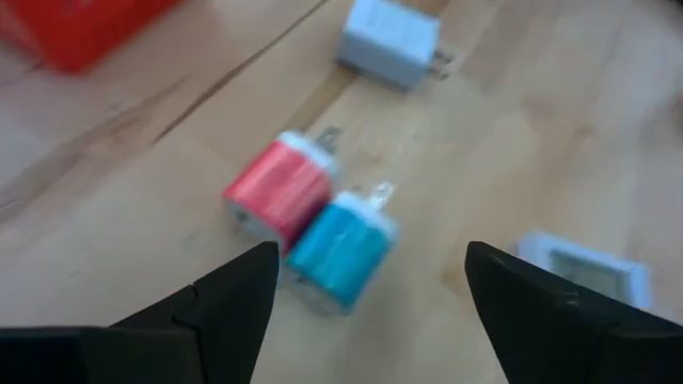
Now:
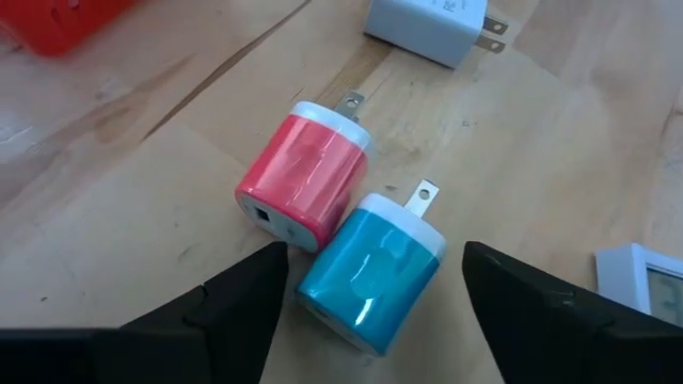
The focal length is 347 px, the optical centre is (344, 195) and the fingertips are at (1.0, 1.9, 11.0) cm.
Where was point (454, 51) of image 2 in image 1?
[408, 78]
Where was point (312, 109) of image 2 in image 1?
[292, 139]
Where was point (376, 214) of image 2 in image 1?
[343, 208]
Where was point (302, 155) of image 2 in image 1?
[281, 175]
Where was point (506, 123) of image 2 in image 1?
[450, 136]
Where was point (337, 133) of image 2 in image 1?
[310, 161]
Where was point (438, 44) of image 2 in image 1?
[394, 72]
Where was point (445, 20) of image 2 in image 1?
[399, 55]
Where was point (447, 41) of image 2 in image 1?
[401, 70]
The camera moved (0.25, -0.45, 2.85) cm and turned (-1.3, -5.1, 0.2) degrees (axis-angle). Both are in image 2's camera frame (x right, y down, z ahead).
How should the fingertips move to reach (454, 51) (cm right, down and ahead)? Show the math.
In image 1: (408, 78)
Lens distortion: small
With the camera's turn undone = (408, 78) rotated by (1.3, 5.1, -0.2) degrees = (441, 66)
Shift in y = 66 - 51 = 15 px
Pixels from centre = 66 - 195 = -129 px
Depth = (focal length * move down - pixels from centre * move ahead) / shift = (347 * (-0.45) - (-129) * 2.85) / 15 = (-156.15 - (-367.65)) / 15 = 211.5 / 15 = 14.1 cm
Right of the camera = (x - centre x) * depth / focal length = (454 - 344) * 14.1 / 347 = 4.5 cm
Down from the camera = (y - centre y) * depth / focal length = (51 - 195) * 14.1 / 347 = -5.9 cm
Offset = (right, down, depth) - fingertips = (4.5, -5.9, 14.1) - (1.0, 1.9, 11.0) = (3.5, -7.8, 3.1) cm
Is that point where the fingertips would close? no
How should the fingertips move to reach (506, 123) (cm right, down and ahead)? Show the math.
In image 1: (450, 136)
Lens distortion: small
With the camera's turn undone = (450, 136) rotated by (1.3, 5.1, -0.2) degrees = (485, 125)
Shift in x = 485 - 506 = -21 px
Pixels from centre = 485 - 344 = 141 px
Depth = (focal length * move right - pixels from centre * move ahead) / shift = (347 * 0.25 - 141 * 2.85) / (-21) = (86.75 - 401.85) / (-21) = -315.1 / (-21) = 15.0 cm
Right of the camera = (x - centre x) * depth / focal length = (506 - 344) * 15.0 / 347 = 7.0 cm
Down from the camera = (y - centre y) * depth / focal length = (123 - 195) * 15.0 / 347 = -3.1 cm
Offset = (right, down, depth) - fingertips = (7.0, -3.1, 15.0) - (1.0, 1.9, 11.0) = (6.0, -5.0, 4.0) cm
Is that point where the fingertips would close? no
